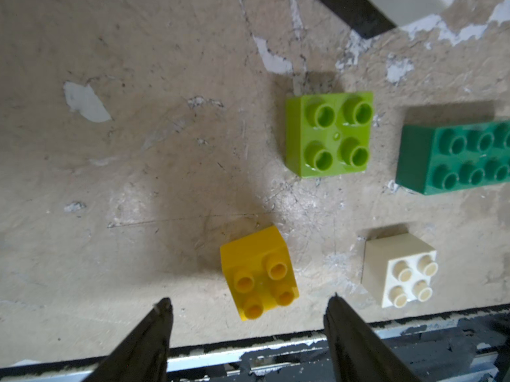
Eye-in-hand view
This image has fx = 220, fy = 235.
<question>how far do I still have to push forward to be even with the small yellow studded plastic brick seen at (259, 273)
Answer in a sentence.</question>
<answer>The small yellow studded plastic brick seen at (259, 273) lies ahead of the gripper tips, along the gripper axis, by 0.5 inches.</answer>
